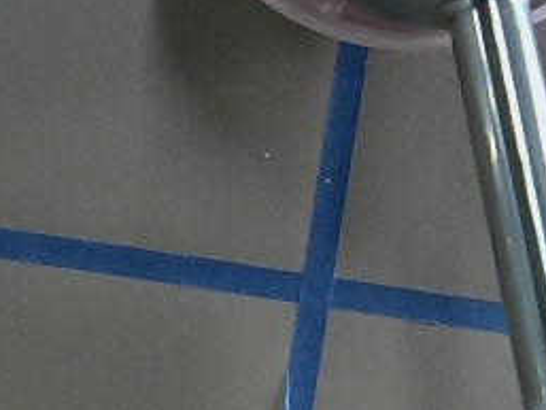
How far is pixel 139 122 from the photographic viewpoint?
323mm

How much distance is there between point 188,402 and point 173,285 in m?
0.04

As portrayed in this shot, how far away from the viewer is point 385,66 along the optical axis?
0.32m

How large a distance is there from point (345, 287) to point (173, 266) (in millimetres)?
56

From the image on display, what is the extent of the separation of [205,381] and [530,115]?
14.7 cm

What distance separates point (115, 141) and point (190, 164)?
25 mm

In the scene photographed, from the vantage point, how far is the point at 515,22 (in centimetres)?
22.2

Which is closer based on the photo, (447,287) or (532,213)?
(532,213)

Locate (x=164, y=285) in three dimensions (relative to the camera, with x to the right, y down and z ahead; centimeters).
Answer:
(-3.5, 2.6, 31.7)

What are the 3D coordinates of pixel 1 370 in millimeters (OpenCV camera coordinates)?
(-87, 53, 316)

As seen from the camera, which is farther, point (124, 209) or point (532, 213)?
point (124, 209)

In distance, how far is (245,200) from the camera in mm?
319

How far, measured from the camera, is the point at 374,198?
1.045 ft

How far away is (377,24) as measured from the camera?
0.26 m

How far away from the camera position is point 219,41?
326 mm

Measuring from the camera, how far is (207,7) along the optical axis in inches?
12.87

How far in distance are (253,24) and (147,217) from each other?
73 mm

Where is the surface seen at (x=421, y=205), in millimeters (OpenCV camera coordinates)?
(48, 0, 318)

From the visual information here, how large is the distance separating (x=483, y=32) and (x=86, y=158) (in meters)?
0.15

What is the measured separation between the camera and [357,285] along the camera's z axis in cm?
31.5

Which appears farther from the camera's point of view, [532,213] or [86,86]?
[86,86]
